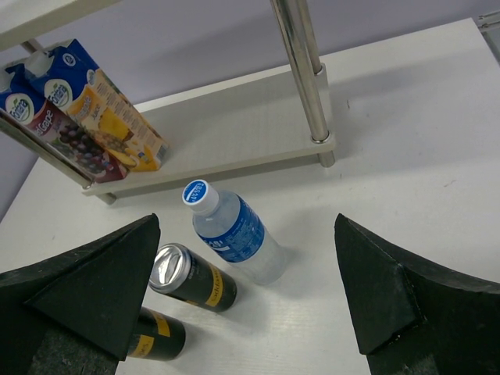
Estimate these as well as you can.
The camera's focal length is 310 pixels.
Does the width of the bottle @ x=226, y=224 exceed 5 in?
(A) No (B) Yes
A
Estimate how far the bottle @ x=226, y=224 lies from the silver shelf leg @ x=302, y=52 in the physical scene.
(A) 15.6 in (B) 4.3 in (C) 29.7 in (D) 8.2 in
D
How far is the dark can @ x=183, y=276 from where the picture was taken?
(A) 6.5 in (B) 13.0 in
B
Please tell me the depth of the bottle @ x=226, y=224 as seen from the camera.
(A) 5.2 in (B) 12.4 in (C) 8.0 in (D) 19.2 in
B
